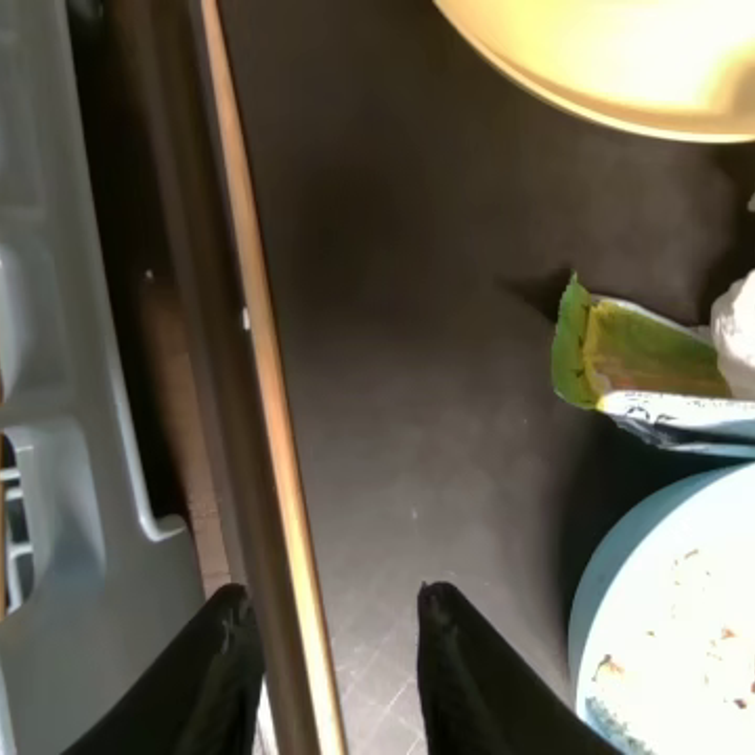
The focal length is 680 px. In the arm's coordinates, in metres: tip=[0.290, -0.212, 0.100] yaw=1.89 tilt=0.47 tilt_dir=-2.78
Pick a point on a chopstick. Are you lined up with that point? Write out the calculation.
Chopstick: pixel (263, 378)
Where the gripper would land: (332, 500)
Error right in the picture ≈ -0.021 m
Error up in the picture ≈ 0.035 m
Picture right, in the arm's axes = (cos(yaw), sin(yaw)) = (cos(1.89), sin(1.89)) = (-0.314, 0.949)
Picture up, in the arm's axes = (-sin(yaw), cos(yaw)) = (-0.949, -0.314)
Move = error right × picture right + error up × picture up = -0.021 × (-0.314, 0.949) + 0.035 × (-0.949, -0.314) = (-0.027, -0.031) m
Target = tip + move = (0.290, -0.212) + (-0.027, -0.031) = (0.263, -0.243) m
Distance to move = √((-0.027)² + (-0.031)²) = 0.041 m
Lined up (within 0.02 m)? 0.041 ≥ 0.02, so no
